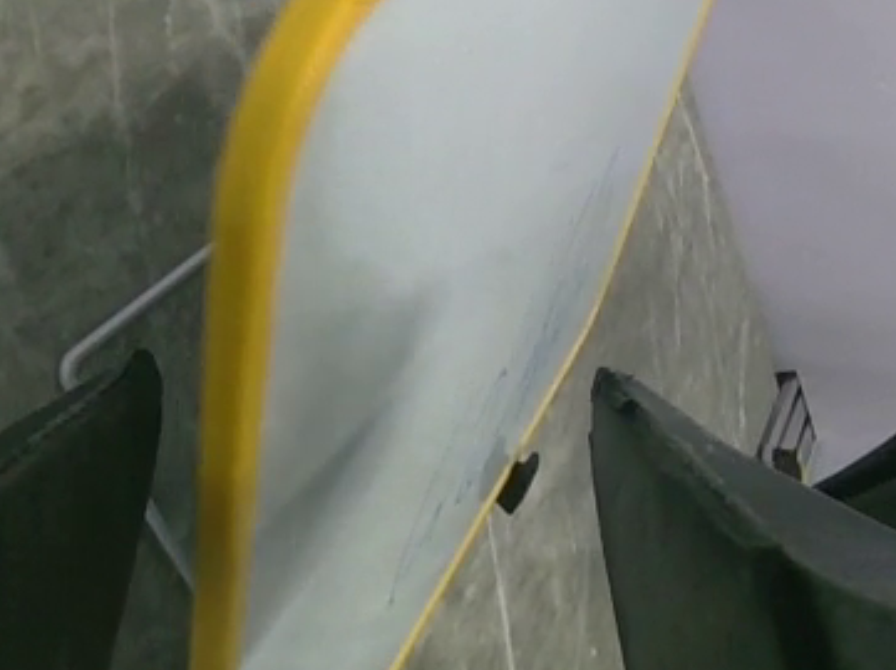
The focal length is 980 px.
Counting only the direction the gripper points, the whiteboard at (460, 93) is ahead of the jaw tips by 1 inch.
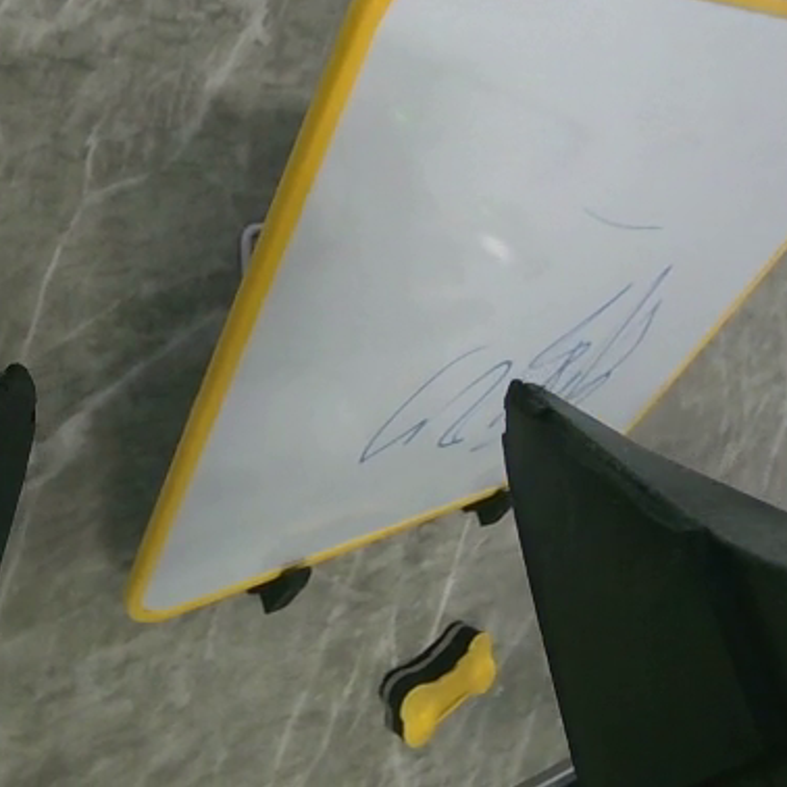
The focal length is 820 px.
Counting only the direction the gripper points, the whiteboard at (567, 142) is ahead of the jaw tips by 4 inches.
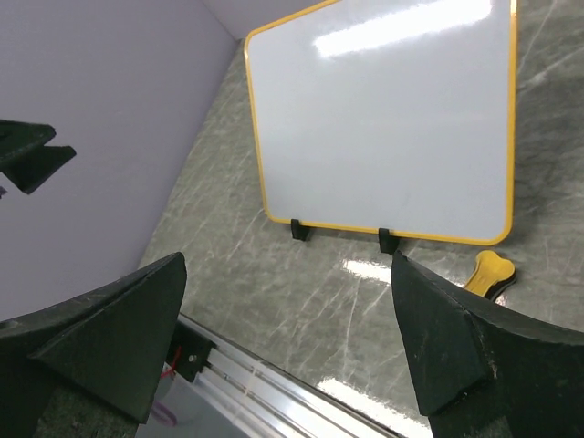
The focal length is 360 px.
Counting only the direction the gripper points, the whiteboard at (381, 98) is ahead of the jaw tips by 11 inches.
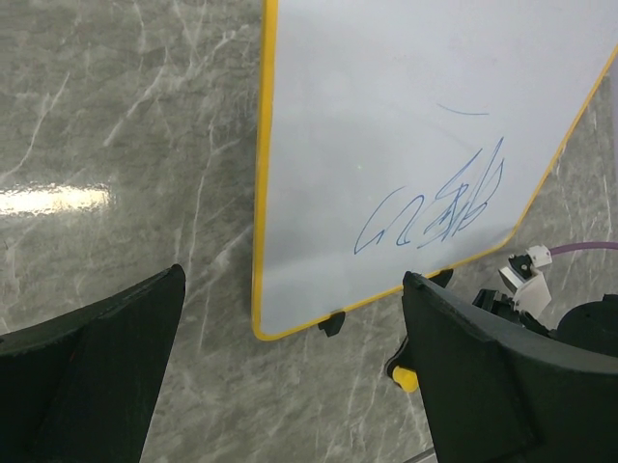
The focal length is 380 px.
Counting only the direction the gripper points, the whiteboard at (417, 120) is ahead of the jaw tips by 6 inches.
